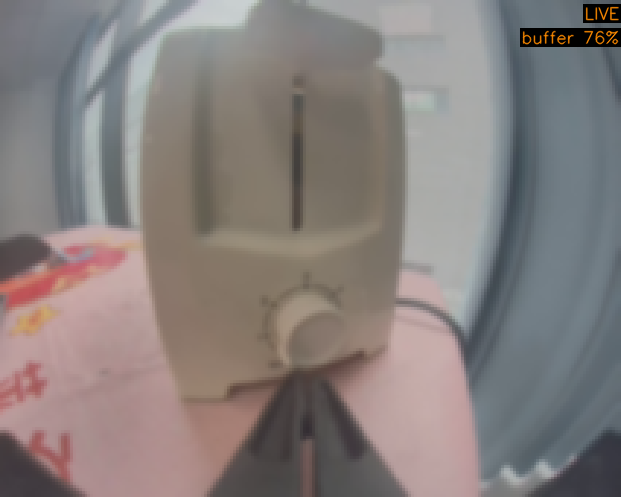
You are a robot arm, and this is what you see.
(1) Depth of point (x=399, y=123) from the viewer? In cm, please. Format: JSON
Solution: {"answer_cm": 9.9}
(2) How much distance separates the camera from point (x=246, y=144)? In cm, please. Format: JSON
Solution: {"answer_cm": 7.2}
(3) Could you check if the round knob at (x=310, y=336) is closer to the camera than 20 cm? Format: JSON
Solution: {"answer": true}
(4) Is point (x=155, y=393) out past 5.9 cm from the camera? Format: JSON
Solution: {"answer": true}
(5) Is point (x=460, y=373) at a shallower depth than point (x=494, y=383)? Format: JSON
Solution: {"answer": true}
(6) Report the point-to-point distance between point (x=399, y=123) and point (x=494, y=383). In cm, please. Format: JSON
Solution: {"answer_cm": 52.8}
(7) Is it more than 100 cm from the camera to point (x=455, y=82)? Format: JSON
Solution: {"answer": false}
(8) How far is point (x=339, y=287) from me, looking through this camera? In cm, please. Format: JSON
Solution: {"answer_cm": 10.1}
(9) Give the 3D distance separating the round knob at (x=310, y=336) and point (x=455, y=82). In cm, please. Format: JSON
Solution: {"answer_cm": 70.3}
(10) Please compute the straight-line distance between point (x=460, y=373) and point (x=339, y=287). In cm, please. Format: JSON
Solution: {"answer_cm": 9.7}
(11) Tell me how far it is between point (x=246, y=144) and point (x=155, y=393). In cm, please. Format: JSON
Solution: {"answer_cm": 12.7}
